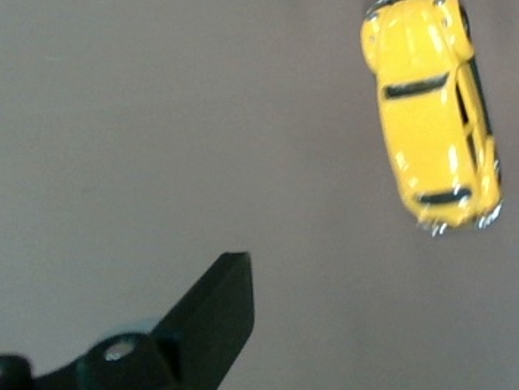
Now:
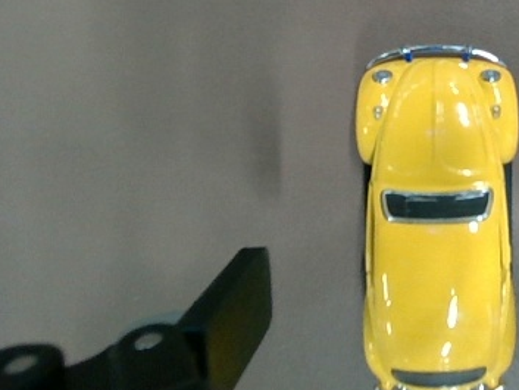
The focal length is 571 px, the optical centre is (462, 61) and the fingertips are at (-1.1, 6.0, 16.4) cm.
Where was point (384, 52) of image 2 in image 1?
[378, 4]
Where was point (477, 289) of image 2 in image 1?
[449, 134]
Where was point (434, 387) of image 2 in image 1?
[448, 205]
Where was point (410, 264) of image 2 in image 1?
[406, 126]
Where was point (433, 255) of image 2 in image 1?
[417, 118]
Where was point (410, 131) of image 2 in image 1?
[393, 47]
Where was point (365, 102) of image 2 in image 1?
[364, 34]
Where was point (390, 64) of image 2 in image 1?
[378, 8]
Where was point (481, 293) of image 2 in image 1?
[453, 137]
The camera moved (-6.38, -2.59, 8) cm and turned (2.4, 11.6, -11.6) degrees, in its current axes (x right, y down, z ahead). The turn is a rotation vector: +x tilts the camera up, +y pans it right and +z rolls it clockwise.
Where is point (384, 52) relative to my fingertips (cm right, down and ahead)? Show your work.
In image 1: (378, 4)
Lens distortion: small
Without the rotation = (378, 4) rotated by (-2.4, -11.6, 11.6) degrees = (268, -3)
Disparity in x = 268 - 384 = -116 px
Pixels from centre = 268 - 462 = -194 px
Depth = (focal length * move right - pixels from centre * move ahead) / disparity = (571 * (-6.38) - (-194) * 8) / (-116) = (-3642.98 - (-1552)) / (-116) = -2090.98 / (-116) = 18.0 cm
Right of the camera = (x - centre x) * depth / focal length = (384 - 462) * 18.0 / 571 = -2.5 cm
Down from the camera = (y - centre y) * depth / focal length = (52 - 61) * 18.0 / 571 = -0.3 cm
Offset = (right, down, depth) - fingertips = (-2.5, -0.3, 18.0) - (-1.1, 6.0, 16.4) = (-1.4, -6.3, 1.6) cm
Would closing now pinch that exact spot? no
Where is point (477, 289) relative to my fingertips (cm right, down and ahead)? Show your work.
In image 1: (449, 134)
Lens distortion: small
Without the rotation = (449, 134) rotated by (-2.4, -11.6, 11.6) degrees = (314, 145)
Disparity in x = 314 - 477 = -163 px
Pixels from centre = 314 - 462 = -148 px
Depth = (focal length * move right - pixels from centre * move ahead) / disparity = (571 * (-6.38) - (-148) * 8) / (-163) = (-3642.98 - (-1184)) / (-163) = -2458.98 / (-163) = 15.1 cm
Right of the camera = (x - centre x) * depth / focal length = (477 - 462) * 15.1 / 571 = 0.4 cm
Down from the camera = (y - centre y) * depth / focal length = (289 - 61) * 15.1 / 571 = 6.0 cm
Offset = (right, down, depth) - fingertips = (0.4, 6.0, 15.1) - (-1.1, 6.0, 16.4) = (1.5, 0.0, -1.3) cm
Would closing now pinch that exact spot? yes
